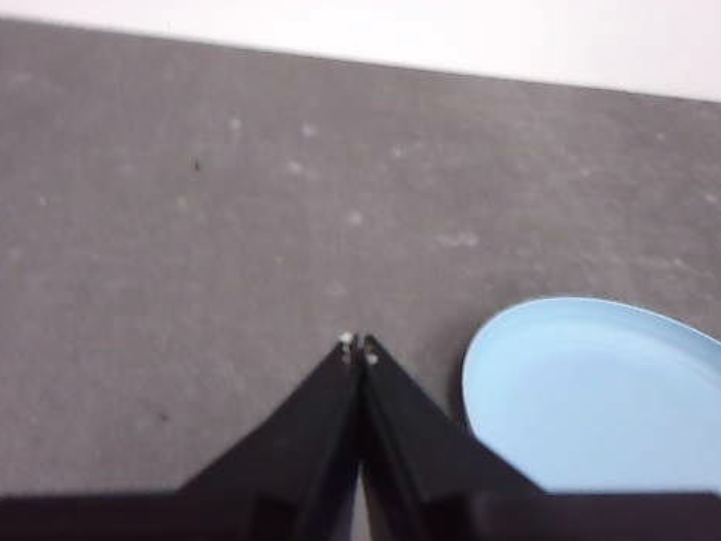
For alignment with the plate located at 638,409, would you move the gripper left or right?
right
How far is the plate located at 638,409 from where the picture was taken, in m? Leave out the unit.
0.390
